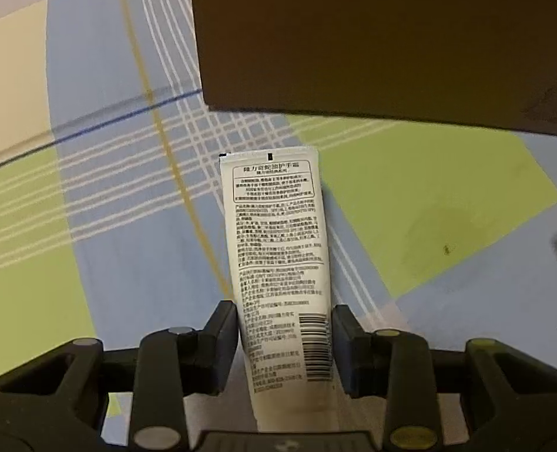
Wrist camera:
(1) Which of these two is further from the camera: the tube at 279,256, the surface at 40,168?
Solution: surface at 40,168
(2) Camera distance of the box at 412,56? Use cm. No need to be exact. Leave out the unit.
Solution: 22
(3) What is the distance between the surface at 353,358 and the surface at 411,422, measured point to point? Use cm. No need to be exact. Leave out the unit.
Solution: 4
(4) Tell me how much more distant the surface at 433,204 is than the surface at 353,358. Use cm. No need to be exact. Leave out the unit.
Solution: 14
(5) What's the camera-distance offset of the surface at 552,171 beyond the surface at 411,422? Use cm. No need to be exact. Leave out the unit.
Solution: 19
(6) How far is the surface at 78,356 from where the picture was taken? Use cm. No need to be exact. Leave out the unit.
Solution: 9
